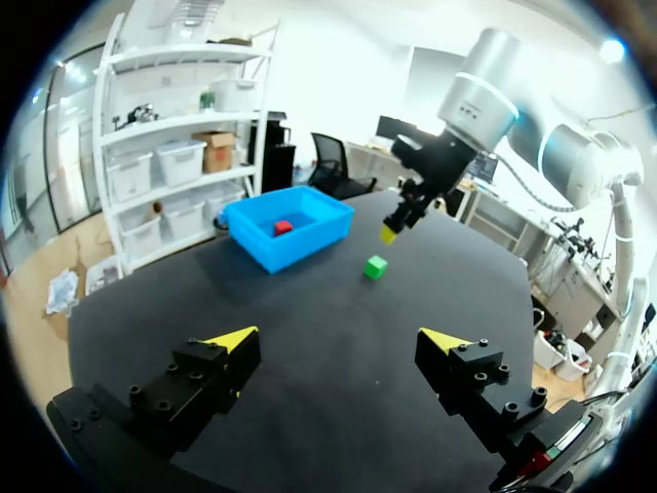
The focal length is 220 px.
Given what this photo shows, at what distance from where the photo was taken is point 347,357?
25.8 centimetres

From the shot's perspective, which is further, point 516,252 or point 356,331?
point 516,252

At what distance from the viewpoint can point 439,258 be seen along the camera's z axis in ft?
1.72

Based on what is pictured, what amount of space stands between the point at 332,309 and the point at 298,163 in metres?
2.24

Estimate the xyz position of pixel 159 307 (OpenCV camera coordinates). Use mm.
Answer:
(-268, 85, 236)

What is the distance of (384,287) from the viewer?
0.39m

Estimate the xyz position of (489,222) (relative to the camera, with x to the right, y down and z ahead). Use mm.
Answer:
(1890, -362, 2215)

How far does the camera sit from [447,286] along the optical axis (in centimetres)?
43.3

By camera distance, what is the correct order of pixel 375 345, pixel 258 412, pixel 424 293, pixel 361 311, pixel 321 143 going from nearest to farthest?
pixel 258 412 < pixel 375 345 < pixel 361 311 < pixel 424 293 < pixel 321 143

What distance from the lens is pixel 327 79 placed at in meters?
1.90

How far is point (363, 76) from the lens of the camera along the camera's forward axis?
2.22 meters

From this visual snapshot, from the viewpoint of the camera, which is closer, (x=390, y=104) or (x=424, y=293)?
(x=424, y=293)

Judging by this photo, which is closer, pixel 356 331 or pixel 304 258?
pixel 356 331

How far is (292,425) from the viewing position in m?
0.17

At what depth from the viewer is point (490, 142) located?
0.19m

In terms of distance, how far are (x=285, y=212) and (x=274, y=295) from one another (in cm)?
26.8

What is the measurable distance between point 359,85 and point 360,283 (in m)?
2.96

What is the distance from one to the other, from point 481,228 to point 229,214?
304.5cm

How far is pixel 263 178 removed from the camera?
167.1 centimetres

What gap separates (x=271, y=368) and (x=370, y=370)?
0.12 meters

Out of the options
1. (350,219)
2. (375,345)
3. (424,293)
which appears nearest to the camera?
(375,345)

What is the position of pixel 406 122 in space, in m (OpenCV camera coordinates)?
(1.003, -1.894, 2.676)

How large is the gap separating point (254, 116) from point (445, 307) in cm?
149.6
